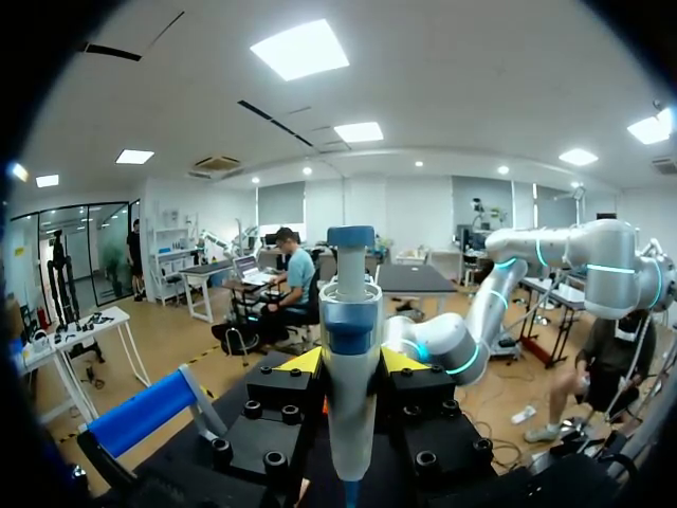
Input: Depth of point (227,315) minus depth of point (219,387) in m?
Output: 1.26
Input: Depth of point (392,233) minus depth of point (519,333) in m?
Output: 2.97
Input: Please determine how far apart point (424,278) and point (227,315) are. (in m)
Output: 2.57
